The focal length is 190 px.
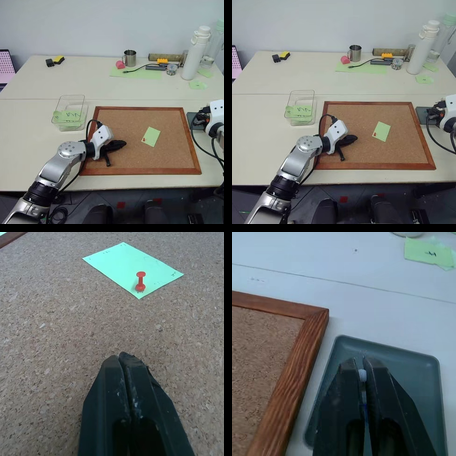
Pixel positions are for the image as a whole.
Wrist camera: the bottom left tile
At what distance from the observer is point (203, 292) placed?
146mm

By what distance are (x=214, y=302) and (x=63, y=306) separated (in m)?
0.113

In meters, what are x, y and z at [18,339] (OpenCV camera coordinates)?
(-0.061, -0.003, 0.117)

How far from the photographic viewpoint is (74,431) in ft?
0.279

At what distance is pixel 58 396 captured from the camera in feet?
0.311

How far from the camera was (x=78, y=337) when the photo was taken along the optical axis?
11.8cm

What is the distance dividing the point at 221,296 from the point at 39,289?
5.64 inches

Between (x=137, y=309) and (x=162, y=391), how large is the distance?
0.245ft

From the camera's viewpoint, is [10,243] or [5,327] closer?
[5,327]

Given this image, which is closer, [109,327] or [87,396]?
[87,396]

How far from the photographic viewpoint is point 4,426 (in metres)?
0.086

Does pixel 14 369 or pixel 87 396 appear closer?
pixel 87 396

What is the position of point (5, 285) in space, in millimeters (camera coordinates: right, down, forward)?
(-89, -49, 150)

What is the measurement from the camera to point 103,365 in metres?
0.086

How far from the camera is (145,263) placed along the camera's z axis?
0.561 feet

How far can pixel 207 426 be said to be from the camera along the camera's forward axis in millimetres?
88

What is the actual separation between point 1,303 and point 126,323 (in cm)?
9.6
